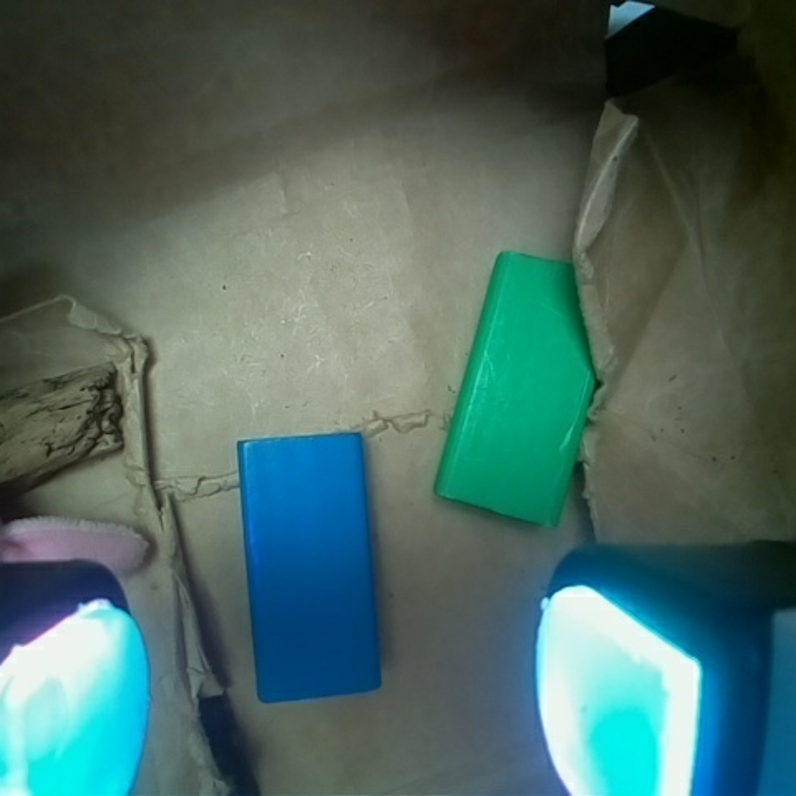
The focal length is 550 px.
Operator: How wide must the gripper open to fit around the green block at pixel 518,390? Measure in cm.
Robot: 2.8 centimeters
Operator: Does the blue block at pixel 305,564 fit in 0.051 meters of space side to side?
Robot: Yes.
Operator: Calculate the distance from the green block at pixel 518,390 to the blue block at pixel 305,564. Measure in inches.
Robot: Somewhere around 2.5 inches.
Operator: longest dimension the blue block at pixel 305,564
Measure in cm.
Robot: It's 6.0 centimeters long.
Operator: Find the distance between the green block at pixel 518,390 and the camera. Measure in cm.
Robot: The depth is 12.6 centimeters.
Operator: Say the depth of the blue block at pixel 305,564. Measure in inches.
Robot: It's roughly 5.0 inches from the lens.
